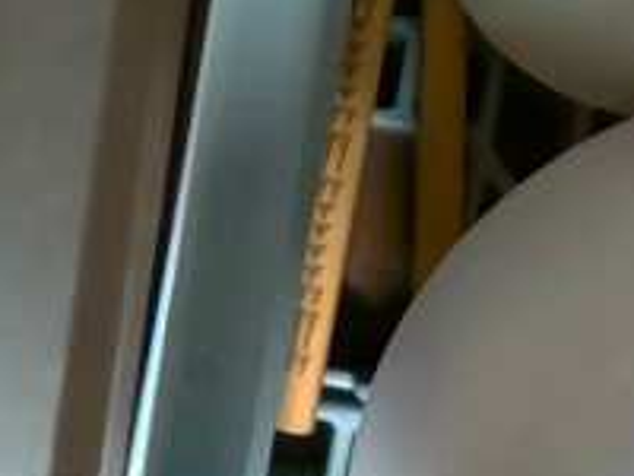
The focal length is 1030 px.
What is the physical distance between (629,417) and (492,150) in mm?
74

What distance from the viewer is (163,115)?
0.189 meters

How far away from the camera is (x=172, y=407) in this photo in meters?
0.093

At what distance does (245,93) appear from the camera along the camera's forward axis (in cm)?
9.2

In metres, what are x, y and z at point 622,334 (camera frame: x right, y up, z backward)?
(0.030, -0.010, -0.107)

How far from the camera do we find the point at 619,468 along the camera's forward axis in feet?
0.321

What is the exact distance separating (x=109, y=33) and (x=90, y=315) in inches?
2.06

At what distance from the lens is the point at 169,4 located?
0.188m

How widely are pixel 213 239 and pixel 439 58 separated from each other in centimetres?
8.0

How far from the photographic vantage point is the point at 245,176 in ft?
0.304

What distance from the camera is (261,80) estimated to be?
9.2 centimetres

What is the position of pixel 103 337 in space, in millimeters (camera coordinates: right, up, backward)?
(-41, -19, -191)

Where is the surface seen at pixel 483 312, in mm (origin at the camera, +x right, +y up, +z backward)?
(19, -9, -126)

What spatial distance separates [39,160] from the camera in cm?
18.8

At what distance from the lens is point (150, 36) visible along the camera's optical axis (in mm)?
188
